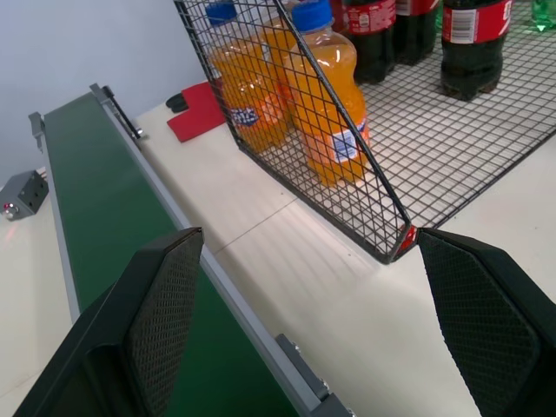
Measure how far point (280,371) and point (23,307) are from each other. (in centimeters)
32.2 cm
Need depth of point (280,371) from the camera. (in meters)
0.158 m
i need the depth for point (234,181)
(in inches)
15.4 in
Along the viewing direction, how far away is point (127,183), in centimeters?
30.9 cm
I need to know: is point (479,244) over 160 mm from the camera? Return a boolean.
false
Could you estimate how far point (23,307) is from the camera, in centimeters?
34.5 cm
